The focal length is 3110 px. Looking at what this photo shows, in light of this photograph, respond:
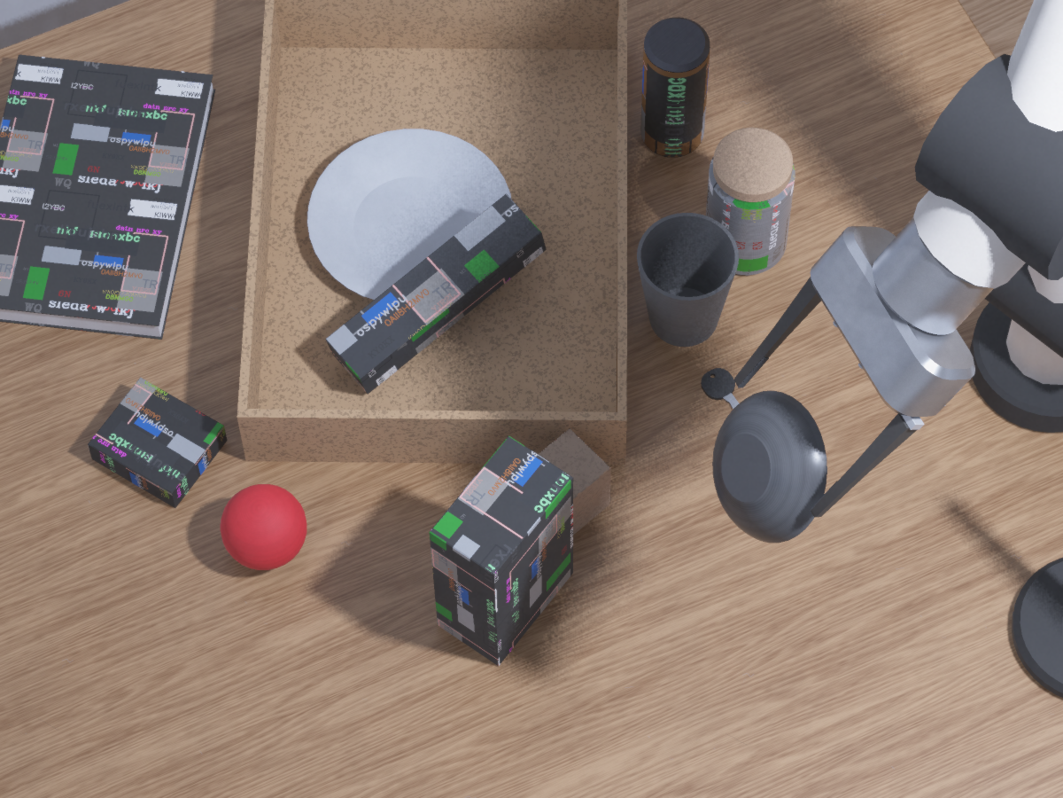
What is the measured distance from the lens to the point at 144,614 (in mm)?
2396

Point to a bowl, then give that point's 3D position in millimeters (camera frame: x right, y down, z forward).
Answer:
[770,466], at (156, 44, 2027)

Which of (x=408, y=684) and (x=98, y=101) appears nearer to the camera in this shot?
(x=408, y=684)

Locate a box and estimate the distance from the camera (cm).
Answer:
(503, 550), 223.4 cm

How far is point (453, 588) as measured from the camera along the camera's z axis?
7.552 ft

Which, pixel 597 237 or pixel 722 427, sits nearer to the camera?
pixel 722 427

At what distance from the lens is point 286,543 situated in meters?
2.369

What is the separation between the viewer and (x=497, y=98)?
2.613m

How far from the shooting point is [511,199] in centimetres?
256.6

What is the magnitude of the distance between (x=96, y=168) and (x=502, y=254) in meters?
0.360

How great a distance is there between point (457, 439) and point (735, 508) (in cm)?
41.3

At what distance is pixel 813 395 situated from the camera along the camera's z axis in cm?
248.0

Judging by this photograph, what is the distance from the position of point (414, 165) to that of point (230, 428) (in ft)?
0.914

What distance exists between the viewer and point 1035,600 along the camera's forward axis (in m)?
2.374

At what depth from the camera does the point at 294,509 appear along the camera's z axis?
7.796 feet

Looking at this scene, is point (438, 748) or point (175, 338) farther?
point (175, 338)

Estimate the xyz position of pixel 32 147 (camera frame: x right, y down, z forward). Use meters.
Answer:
(-0.413, -0.208, 2.571)

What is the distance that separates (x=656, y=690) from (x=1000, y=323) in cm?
41.0

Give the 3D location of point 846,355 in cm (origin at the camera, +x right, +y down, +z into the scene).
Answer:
(25.3, -3.5, 249.6)
